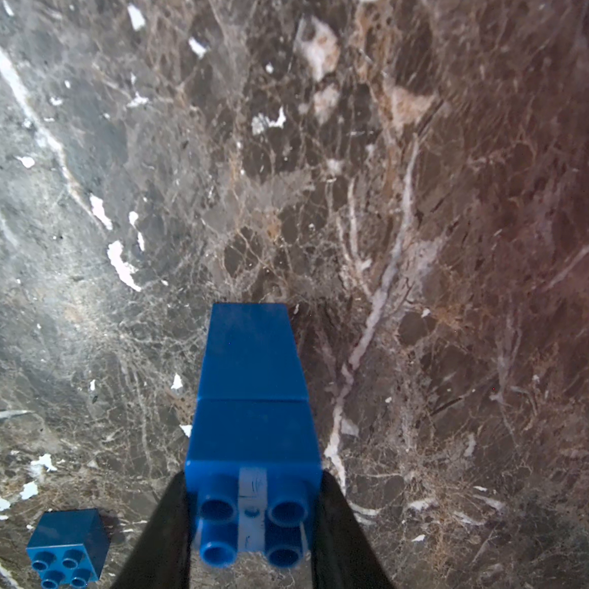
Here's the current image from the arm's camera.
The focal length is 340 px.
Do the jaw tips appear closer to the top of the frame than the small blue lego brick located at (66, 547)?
yes
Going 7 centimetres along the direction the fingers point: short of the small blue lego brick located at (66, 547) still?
no
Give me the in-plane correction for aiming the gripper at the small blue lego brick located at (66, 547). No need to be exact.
left: 10 centimetres, down: 11 centimetres
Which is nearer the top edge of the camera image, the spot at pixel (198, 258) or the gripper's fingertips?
the spot at pixel (198, 258)
